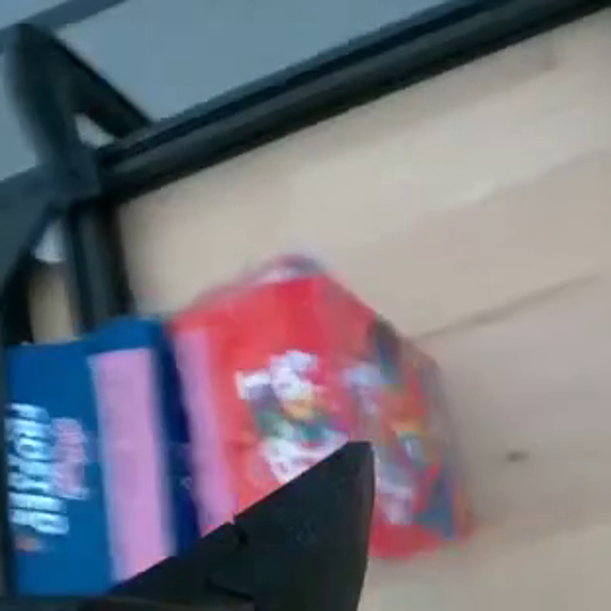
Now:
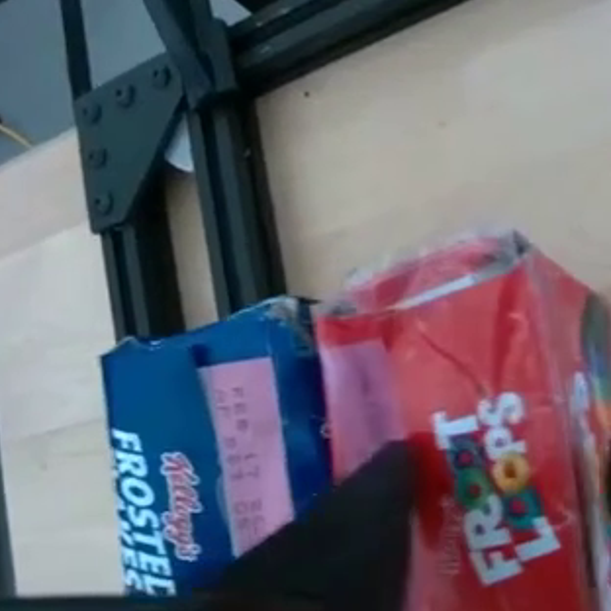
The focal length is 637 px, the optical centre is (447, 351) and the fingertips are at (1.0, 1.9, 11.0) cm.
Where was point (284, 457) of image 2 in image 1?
[152, 415]
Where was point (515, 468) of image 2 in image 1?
[303, 399]
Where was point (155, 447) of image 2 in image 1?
[47, 414]
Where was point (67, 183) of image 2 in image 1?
out of view
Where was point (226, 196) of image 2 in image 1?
[90, 279]
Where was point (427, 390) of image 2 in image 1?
[246, 356]
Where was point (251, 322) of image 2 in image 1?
[129, 324]
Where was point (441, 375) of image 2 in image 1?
[255, 344]
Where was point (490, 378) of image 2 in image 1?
[287, 343]
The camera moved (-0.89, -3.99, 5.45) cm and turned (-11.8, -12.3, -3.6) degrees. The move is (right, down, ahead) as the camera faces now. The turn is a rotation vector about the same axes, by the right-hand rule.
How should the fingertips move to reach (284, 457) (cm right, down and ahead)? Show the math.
In image 1: (152, 415)
Lens distortion: small
Corrected for the turn = (152, 415) rotated by (11.8, 12.3, 3.6) degrees = (306, 270)
Disparity in y = 270 - 457 = -187 px
Pixels from centre = 270 - 351 = -81 px
Depth = (focal length * move down - pixels from centre * move ahead) / disparity = (637 * (-3.99) - (-81) * 5.45) / (-187) = (-2541.63 - (-441.45)) / (-187) = -2100.18 / (-187) = 11.2 cm
Right of the camera = (x - centre x) * depth / focal length = (284 - 447) * 11.2 / 637 = -2.9 cm
Down from the camera = (y - centre y) * depth / focal length = (457 - 351) * 11.2 / 637 = 1.9 cm
Offset = (right, down, depth) - fingertips = (-2.9, 1.9, 11.2) - (1.0, 1.9, 11.0) = (-3.9, 0.0, 0.2) cm
Between the fingers? maybe
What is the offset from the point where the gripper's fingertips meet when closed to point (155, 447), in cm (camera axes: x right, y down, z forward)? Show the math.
In image 1: (47, 414)
Lens distortion: small
Corrected for the turn = (47, 414) rotated by (11.8, 12.3, 3.6) degrees = (217, 263)
Disparity in y = 263 - 447 = -184 px
Pixels from centre = 263 - 351 = -88 px
Depth = (focal length * move down - pixels from centre * move ahead) / disparity = (637 * (-3.99) - (-88) * 5.45) / (-184) = (-2541.63 - (-479.6)) / (-184) = -2062.03 / (-184) = 11.2 cm
Right of the camera = (x - centre x) * depth / focal length = (155 - 447) * 11.2 / 637 = -5.1 cm
Down from the camera = (y - centre y) * depth / focal length = (447 - 351) * 11.2 / 637 = 1.7 cm
Offset = (right, down, depth) - fingertips = (-5.1, 1.7, 11.2) - (1.0, 1.9, 11.0) = (-6.1, -0.2, 0.2) cm
Between the fingers? no
